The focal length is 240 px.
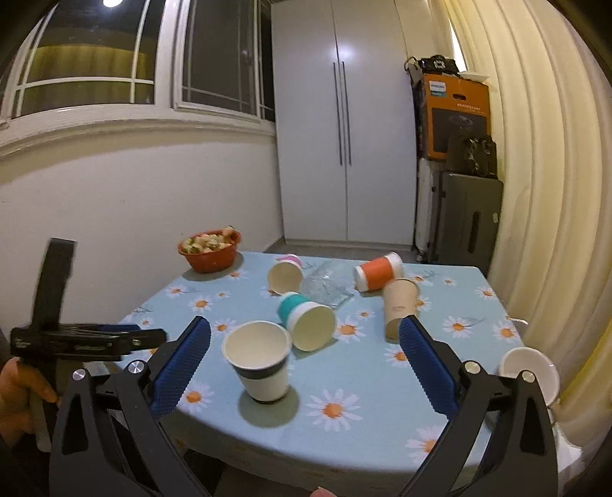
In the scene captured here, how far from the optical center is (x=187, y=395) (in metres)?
0.254

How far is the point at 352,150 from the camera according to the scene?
1.513 m

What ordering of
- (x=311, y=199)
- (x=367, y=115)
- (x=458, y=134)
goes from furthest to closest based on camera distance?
1. (x=311, y=199)
2. (x=367, y=115)
3. (x=458, y=134)

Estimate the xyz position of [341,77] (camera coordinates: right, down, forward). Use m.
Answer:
(0.267, -1.250, 1.304)

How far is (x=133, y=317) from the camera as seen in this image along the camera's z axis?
1.354ft

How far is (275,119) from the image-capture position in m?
1.612

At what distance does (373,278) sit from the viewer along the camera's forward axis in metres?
0.452

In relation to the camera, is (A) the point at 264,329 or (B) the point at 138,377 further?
(A) the point at 264,329

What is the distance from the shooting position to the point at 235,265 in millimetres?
639

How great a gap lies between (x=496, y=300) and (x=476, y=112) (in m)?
1.212

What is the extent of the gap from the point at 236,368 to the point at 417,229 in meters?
1.651

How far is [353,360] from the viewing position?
31.4cm

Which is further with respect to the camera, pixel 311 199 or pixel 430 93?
pixel 311 199

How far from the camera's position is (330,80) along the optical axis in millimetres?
1333

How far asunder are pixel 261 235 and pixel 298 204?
39.4cm

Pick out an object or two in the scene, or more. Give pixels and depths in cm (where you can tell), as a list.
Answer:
- pink cup (285, 273): 47.4 cm
- orange cup (379, 272): 45.3 cm
- teal cup (308, 319): 32.3 cm
- daisy tablecloth (362, 401): 24.6 cm
- black band (262, 371)
- clear glass (324, 287)

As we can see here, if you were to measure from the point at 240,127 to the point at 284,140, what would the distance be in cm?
49.2

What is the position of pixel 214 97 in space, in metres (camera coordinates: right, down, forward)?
(-0.487, -0.853, 1.003)
